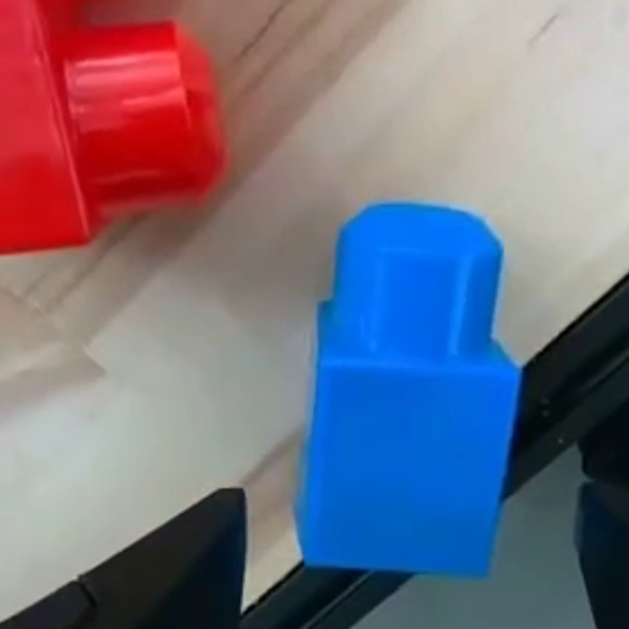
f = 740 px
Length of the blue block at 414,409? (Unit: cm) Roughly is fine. 6
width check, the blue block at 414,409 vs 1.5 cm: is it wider Yes.
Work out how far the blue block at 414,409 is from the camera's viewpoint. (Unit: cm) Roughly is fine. 11
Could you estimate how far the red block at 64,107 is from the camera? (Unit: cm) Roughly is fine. 10
